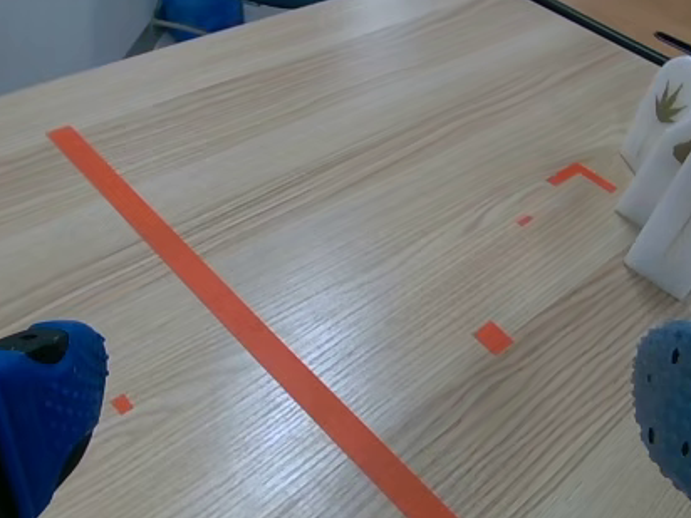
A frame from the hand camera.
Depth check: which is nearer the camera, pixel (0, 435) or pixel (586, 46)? Pixel (0, 435) is closer to the camera.
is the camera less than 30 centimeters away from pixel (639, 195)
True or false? False
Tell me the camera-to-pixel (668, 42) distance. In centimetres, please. Roughly 73.8 centimeters from the viewpoint.
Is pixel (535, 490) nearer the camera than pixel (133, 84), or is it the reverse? pixel (535, 490)
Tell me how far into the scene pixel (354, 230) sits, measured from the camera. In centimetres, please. About 45.4 centimeters.
